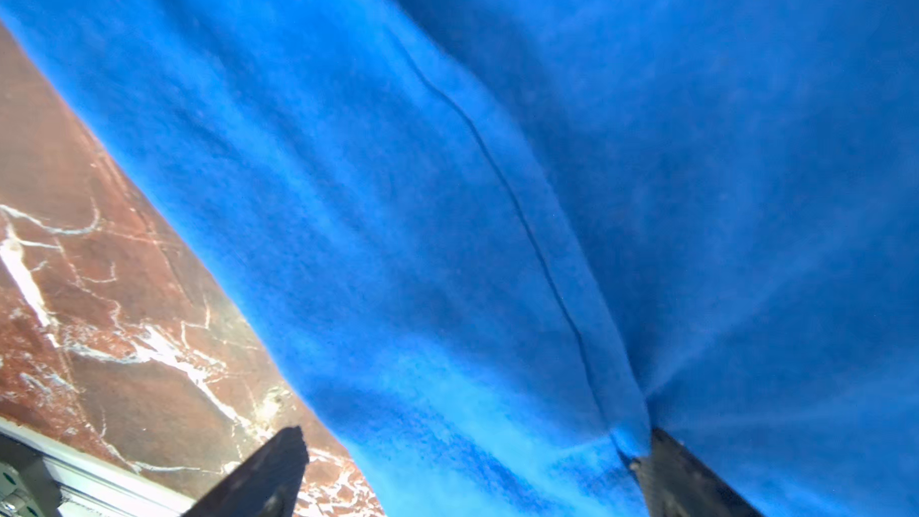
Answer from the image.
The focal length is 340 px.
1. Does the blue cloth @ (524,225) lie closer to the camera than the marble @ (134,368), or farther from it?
Closer
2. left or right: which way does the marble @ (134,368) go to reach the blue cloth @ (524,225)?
Right
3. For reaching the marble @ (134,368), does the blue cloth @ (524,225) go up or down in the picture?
Down
